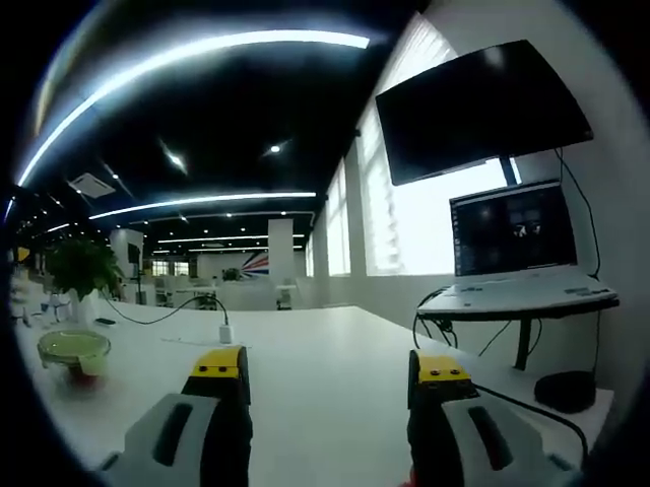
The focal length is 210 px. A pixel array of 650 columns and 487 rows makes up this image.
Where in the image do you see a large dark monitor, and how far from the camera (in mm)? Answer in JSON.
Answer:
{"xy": [478, 107], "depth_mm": 381}

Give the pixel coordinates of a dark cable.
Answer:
(150, 323)

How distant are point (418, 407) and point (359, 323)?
2.372ft

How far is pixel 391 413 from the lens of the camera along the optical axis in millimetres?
207

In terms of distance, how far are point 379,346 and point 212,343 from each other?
17.66 inches

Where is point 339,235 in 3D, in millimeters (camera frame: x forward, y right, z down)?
(3527, 35, -258)

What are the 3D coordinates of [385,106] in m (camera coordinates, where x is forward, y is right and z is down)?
(0.585, 0.159, -0.485)

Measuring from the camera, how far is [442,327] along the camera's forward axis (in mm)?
508

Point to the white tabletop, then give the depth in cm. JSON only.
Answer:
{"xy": [325, 375], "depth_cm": 33.7}

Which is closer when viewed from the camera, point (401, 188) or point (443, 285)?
point (443, 285)

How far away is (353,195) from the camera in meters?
2.578

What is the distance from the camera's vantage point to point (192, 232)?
4838 millimetres

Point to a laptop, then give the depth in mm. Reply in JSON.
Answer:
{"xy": [521, 266], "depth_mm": 383}

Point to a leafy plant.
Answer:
(81, 269)

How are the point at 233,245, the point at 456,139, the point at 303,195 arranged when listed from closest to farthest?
the point at 456,139
the point at 303,195
the point at 233,245

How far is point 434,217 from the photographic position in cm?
115.2

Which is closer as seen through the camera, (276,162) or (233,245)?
(276,162)

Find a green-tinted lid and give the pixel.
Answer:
(73, 341)

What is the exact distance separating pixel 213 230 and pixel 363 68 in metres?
5.025

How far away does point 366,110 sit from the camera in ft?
6.780

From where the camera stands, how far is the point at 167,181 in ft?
9.679

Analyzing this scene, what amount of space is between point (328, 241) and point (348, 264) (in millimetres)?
1580

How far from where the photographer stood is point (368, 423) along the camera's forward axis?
191 mm
